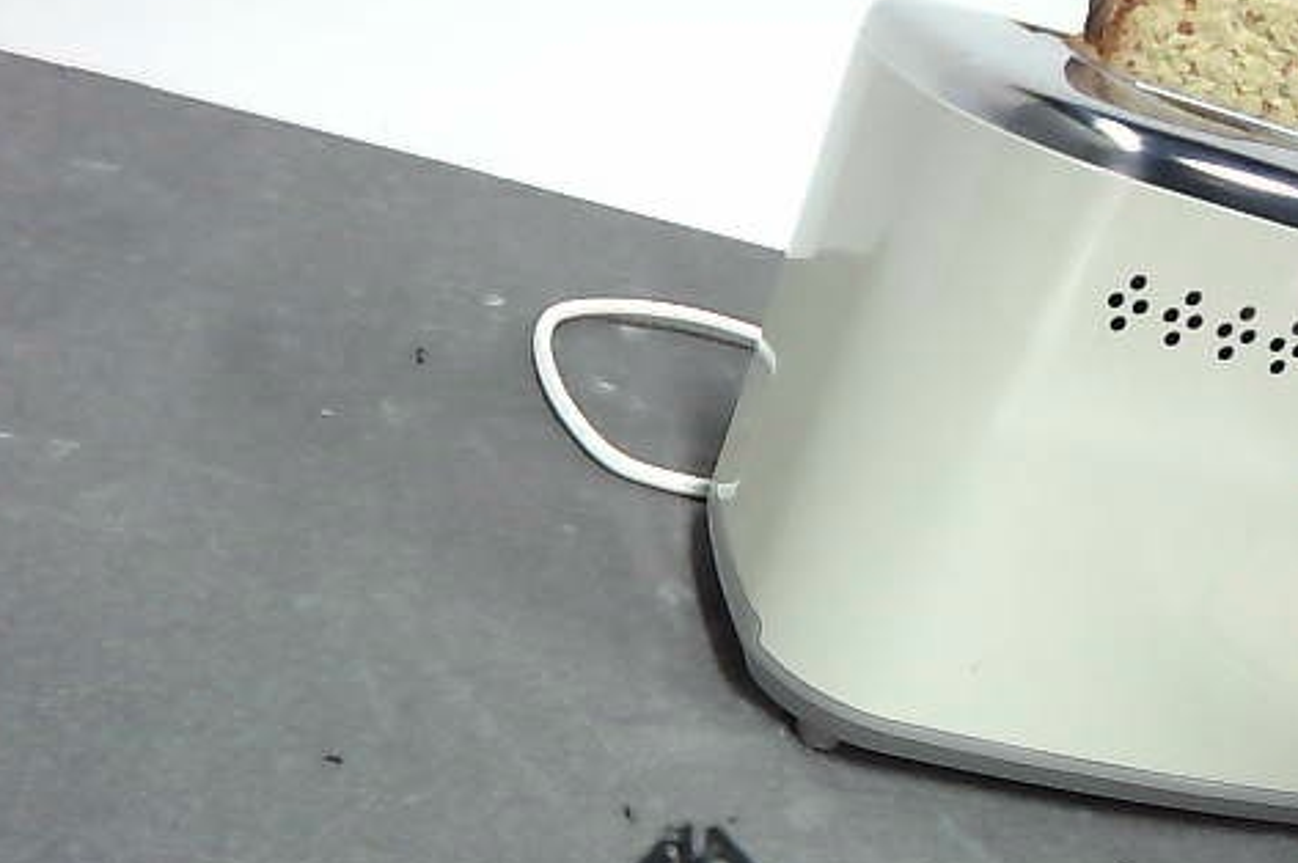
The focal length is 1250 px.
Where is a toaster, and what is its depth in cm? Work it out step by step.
Position in the image: (1115, 452)
Endpoints: (993, 776), (1126, 80)
Apparent size = √((1126 − 993)² + (776 − 80)²) = 709 px
True size ≈ 18.2 cm
Distance from the camera = focal length × true size / apparent size = 1250 × 18.2 / 709 = 32.1 cm
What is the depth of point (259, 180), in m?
0.624
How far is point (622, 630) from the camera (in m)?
0.386
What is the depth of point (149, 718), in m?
0.300
